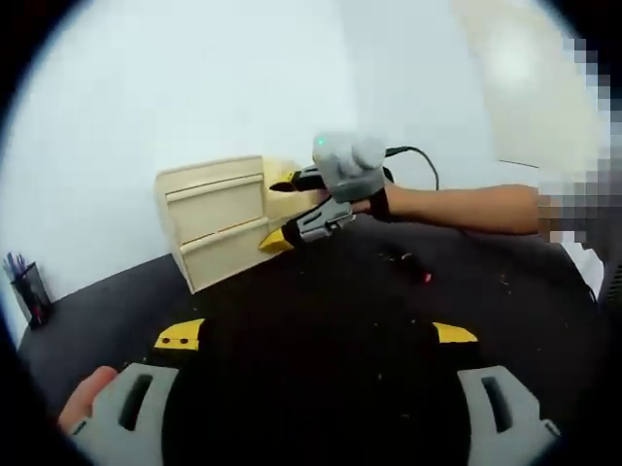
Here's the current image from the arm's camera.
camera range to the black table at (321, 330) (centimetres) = 16
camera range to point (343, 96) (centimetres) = 66
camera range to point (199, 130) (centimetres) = 34
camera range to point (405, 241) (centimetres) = 31
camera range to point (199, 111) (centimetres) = 33
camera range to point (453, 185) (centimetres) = 58
